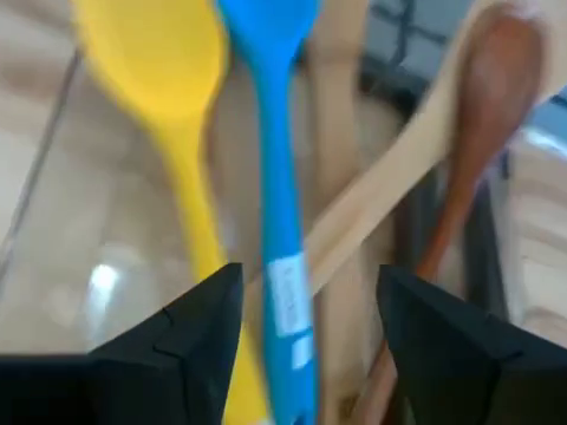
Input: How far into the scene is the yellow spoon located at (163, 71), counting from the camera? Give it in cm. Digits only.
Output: 12.1
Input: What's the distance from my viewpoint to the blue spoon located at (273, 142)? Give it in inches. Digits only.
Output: 5.3
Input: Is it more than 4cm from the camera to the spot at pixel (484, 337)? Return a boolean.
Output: True
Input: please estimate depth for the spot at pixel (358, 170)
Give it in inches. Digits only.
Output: 6.5
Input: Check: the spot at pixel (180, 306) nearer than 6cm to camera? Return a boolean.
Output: False
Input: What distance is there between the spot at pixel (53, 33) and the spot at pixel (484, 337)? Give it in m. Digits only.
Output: 0.249
